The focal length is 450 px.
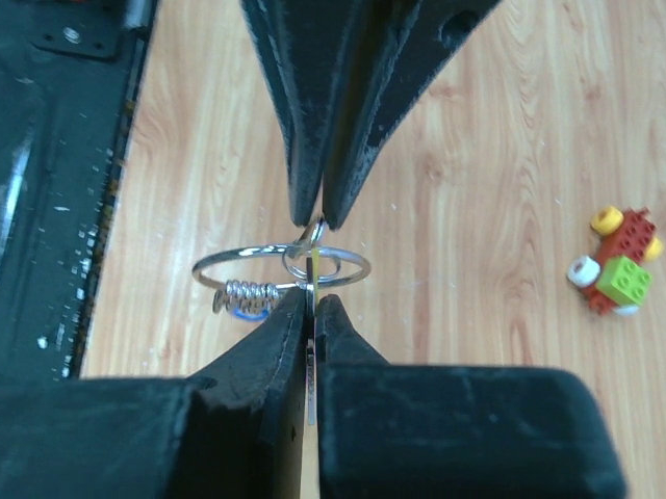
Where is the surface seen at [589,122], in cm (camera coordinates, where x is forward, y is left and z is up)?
(48.1, -27.8, 13.8)

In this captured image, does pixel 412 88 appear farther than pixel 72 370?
No

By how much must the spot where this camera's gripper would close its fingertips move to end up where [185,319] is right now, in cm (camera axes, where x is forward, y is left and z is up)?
(20.4, 11.0, -3.8)

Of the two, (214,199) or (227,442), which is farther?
(214,199)

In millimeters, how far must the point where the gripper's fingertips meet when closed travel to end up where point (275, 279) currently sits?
229

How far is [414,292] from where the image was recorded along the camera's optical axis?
395 mm

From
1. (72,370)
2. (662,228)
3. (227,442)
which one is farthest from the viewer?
(662,228)

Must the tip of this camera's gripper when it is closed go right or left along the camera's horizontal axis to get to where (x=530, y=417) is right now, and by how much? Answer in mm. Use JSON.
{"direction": "right", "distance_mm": 21}

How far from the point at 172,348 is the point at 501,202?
1.071 feet

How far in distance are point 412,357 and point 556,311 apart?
0.15 m

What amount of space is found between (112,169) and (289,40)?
32.8 cm

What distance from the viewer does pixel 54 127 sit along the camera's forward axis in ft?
1.20

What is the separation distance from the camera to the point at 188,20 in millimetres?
418

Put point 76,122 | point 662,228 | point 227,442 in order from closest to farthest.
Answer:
1. point 227,442
2. point 76,122
3. point 662,228

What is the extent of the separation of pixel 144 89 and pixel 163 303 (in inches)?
7.52

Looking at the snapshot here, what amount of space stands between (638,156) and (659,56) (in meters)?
0.15

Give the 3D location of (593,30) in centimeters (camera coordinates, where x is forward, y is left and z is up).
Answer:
(51.5, -30.4, 25.6)

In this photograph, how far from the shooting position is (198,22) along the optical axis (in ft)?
1.38

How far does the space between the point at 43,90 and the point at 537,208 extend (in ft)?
1.51

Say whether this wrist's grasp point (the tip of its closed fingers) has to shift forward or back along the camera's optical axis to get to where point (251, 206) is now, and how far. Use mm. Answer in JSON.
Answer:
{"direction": "forward", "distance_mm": 236}

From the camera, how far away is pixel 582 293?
423 millimetres

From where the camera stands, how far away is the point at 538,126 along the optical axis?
466mm

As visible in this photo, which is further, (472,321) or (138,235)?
(472,321)

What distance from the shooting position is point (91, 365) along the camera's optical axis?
13.08 inches

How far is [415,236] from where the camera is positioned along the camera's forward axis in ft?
1.34

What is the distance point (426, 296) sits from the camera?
0.40 meters

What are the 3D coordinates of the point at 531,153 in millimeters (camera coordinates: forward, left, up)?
(456, -203, 99)
